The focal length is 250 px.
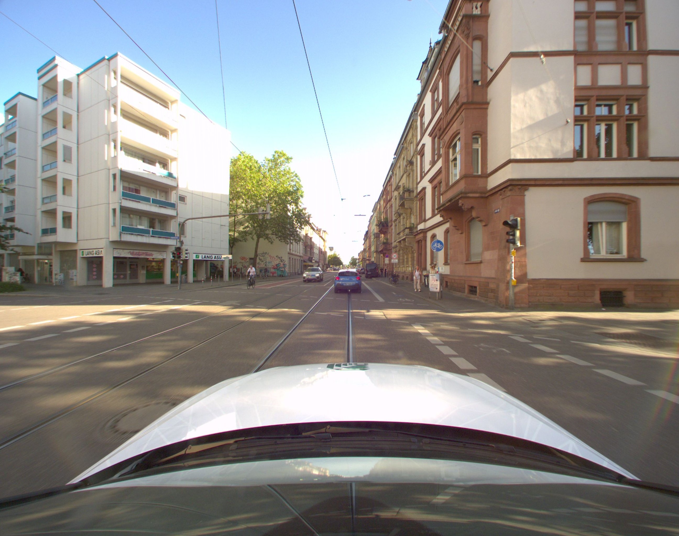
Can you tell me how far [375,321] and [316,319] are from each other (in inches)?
69.6

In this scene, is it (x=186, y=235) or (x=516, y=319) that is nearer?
(x=516, y=319)

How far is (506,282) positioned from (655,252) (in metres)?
5.79

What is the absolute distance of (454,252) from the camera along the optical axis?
1502cm

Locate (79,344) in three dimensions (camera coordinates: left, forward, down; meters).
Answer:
(5.34, 5.13, 1.55)

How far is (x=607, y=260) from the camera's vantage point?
9.70m

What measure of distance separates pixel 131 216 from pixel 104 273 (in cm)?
529

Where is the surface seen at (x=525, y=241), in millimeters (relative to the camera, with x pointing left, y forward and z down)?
(-6953, 9721, -959)

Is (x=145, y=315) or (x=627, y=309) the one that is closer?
(x=145, y=315)

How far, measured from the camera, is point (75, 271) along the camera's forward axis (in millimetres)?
22187

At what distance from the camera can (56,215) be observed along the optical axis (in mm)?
23251

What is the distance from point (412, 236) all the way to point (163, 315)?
21301 millimetres

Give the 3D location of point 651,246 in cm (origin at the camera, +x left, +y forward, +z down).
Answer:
(-1169, 966, -77)

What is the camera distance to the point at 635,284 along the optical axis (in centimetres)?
959

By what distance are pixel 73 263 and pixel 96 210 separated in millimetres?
6289

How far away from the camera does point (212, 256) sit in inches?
1154

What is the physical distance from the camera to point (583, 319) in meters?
7.67

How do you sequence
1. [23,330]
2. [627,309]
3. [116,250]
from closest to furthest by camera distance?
[23,330]
[627,309]
[116,250]

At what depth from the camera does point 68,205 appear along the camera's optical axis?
2161 cm

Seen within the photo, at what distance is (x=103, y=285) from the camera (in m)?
22.9

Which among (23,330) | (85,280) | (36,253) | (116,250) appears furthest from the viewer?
(36,253)

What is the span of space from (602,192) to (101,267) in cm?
3526
